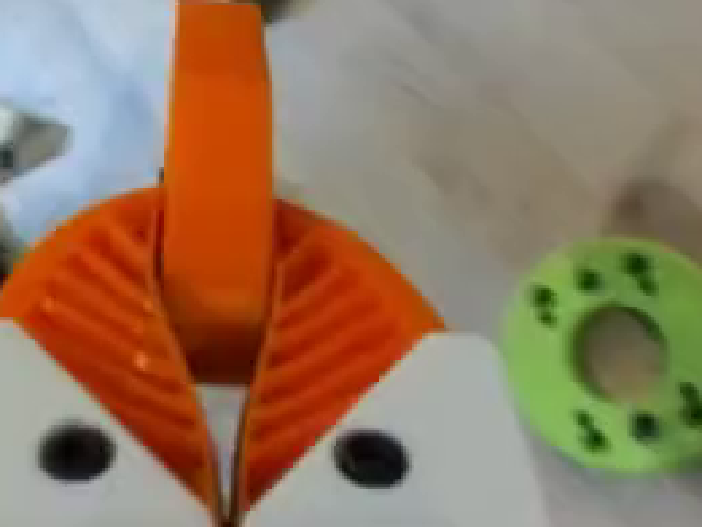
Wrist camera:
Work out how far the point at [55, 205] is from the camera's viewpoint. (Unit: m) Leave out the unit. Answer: 0.595
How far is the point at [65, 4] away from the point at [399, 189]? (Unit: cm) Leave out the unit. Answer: 27.8
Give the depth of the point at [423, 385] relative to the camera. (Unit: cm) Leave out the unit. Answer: 15.3
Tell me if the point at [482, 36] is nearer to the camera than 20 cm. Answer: No.
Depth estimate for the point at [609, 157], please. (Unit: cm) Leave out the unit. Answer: 43.4
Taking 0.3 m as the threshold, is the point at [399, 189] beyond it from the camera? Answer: Yes.
